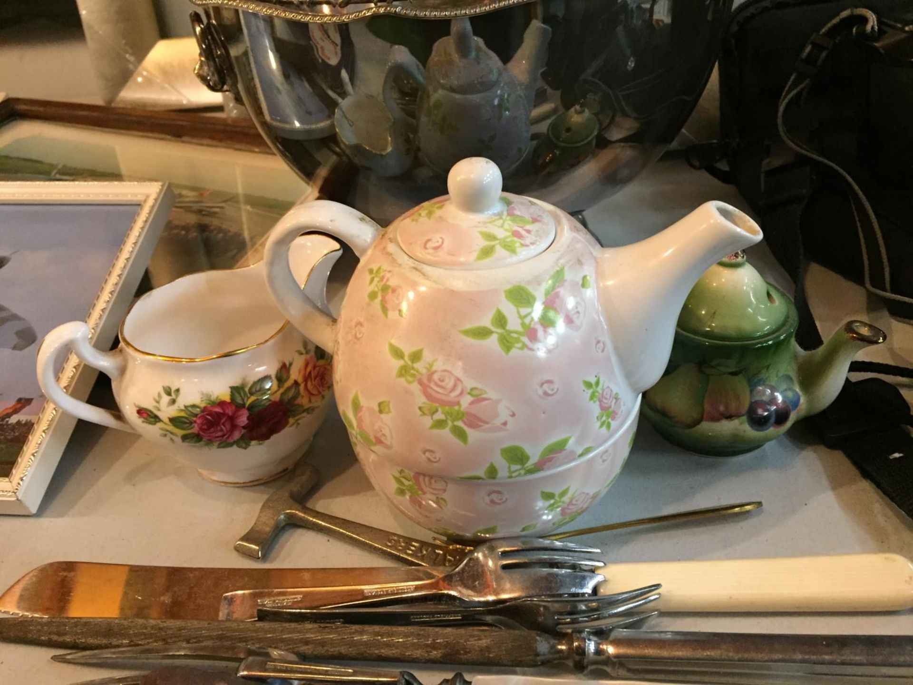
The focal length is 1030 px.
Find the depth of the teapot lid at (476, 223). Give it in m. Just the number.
0.396
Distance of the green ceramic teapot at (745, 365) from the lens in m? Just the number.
0.445
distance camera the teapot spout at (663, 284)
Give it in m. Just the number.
0.389
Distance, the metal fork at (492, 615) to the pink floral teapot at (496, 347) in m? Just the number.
0.107
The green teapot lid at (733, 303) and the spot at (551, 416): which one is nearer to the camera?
spot at (551, 416)
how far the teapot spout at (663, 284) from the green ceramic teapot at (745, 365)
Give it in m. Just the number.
0.079
